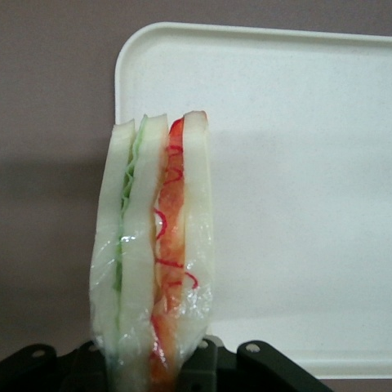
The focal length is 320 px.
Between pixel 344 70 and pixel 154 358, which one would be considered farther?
pixel 344 70

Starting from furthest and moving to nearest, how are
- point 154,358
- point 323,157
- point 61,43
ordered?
1. point 323,157
2. point 61,43
3. point 154,358

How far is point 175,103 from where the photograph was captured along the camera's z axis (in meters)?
0.226

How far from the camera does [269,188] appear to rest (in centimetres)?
24.1

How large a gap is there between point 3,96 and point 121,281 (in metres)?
0.180

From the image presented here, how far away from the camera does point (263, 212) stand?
9.62 inches

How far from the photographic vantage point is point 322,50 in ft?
0.738

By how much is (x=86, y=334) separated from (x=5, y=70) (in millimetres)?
208

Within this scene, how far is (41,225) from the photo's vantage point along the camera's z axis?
24.1 centimetres

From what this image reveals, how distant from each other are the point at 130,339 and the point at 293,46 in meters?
0.214

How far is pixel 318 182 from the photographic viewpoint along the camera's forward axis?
24.2 cm

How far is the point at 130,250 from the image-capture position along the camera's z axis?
122mm

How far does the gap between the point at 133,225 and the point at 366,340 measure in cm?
25.3

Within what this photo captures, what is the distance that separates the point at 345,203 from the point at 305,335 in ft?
0.385

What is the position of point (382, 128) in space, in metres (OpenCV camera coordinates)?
(0.142, -0.051, 0.238)

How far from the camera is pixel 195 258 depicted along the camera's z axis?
126 mm

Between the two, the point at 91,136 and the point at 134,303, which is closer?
the point at 134,303

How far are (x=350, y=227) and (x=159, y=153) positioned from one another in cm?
18.3

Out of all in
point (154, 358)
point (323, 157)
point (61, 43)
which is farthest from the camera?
point (323, 157)

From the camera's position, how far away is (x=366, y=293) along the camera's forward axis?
26.2 cm

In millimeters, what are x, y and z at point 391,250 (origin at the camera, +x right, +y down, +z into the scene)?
(160, 45, 257)

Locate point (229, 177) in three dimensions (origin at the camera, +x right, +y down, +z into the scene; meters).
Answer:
(0.025, -0.014, 0.237)

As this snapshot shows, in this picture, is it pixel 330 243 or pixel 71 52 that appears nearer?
pixel 71 52
